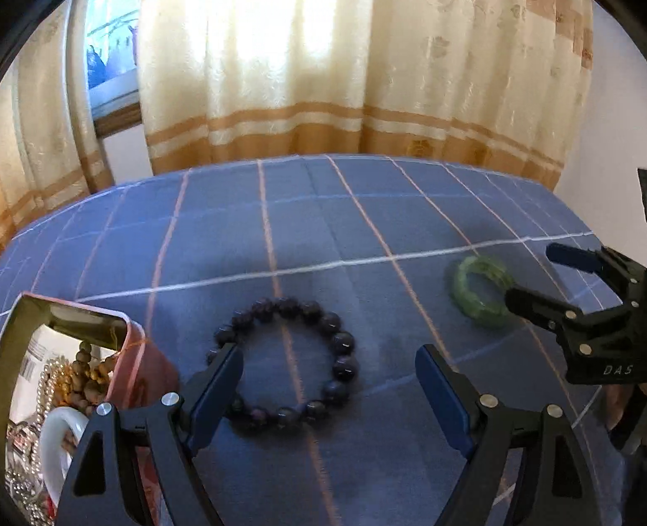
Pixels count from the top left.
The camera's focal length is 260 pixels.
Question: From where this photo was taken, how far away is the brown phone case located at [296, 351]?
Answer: No brown phone case in view, so I can't say.

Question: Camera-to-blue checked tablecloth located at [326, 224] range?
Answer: Seen from the camera, the blue checked tablecloth located at [326, 224] lies at a depth of 8.7 inches.

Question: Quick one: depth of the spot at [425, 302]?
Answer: The image puts the spot at [425, 302] at a depth of 6.5 inches.

